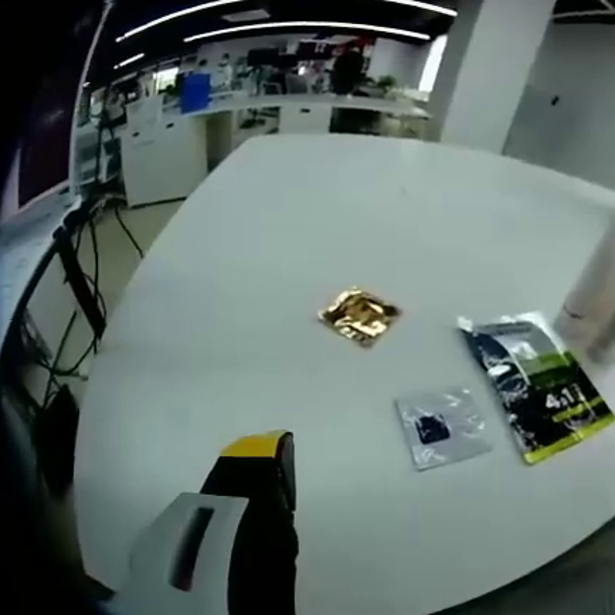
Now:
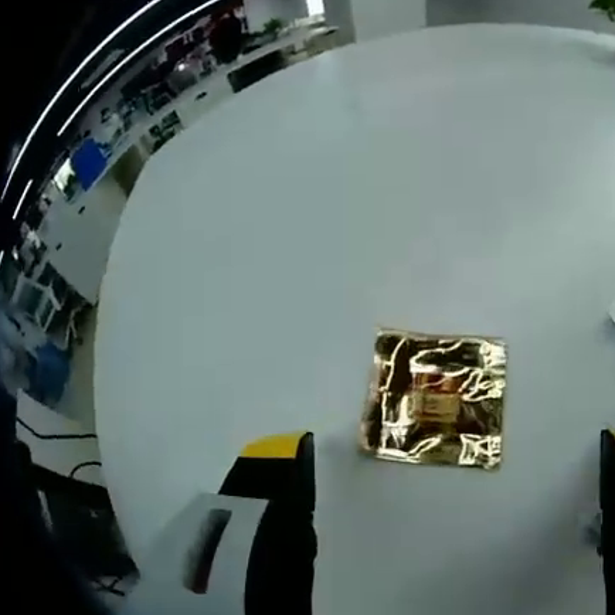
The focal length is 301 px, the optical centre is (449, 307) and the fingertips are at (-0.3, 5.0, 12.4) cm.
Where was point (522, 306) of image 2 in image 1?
[422, 306]
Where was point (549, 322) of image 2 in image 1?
[430, 316]
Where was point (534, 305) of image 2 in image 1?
[428, 308]
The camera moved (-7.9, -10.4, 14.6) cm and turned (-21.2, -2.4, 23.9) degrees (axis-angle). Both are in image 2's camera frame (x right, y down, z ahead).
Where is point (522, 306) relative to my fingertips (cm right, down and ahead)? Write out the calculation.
Match in image 1: (422, 306)
Lens distortion: small
With the camera's turn undone = (422, 306) rotated by (21.2, 2.4, -23.9) degrees = (411, 202)
Disparity in x = 411 − 522 = -111 px
Pixels from centre = 411 − 449 = -38 px
Depth = (focal length × move right − pixels from centre × move ahead) / disparity = (301 × (-7.9) − (-38) × 14.6) / (-111) = (-2377.9 − (-554.8)) / (-111) = -1823.1 / (-111) = 16.4 cm
Right of the camera = (x − centre x) × depth / focal length = (522 − 449) × 16.4 / 301 = 4.0 cm
Down from the camera = (y − centre y) × depth / focal length = (306 − 307) × 16.4 / 301 = -0.1 cm
Offset = (right, down, depth) − fingertips = (4.0, -0.1, 16.4) − (-0.3, 5.0, 12.4) = (4.3, -5.1, 4.0) cm
If I closed now, would that point be between the fingertips? no
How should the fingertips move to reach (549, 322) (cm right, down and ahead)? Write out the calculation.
Match in image 1: (430, 316)
Lens distortion: small
With the camera's turn undone = (430, 316) rotated by (21.2, 2.4, -23.9) degrees = (423, 209)
Disparity in x = 423 − 549 = -126 px
Pixels from centre = 423 − 449 = -26 px
Depth = (focal length × move right − pixels from centre × move ahead) / disparity = (301 × (-7.9) − (-26) × 14.6) / (-126) = (-2377.9 − (-379.6)) / (-126) = -1998.3 / (-126) = 15.9 cm
Right of the camera ≈ 5.5 cm
Down from the camera ≈ 0.8 cm
Offset = (right, down, depth) − fingertips = (5.5, 0.8, 15.9) − (-0.3, 5.0, 12.4) = (5.8, -4.2, 3.5) cm
If I closed now, would that point be between the fingertips? no
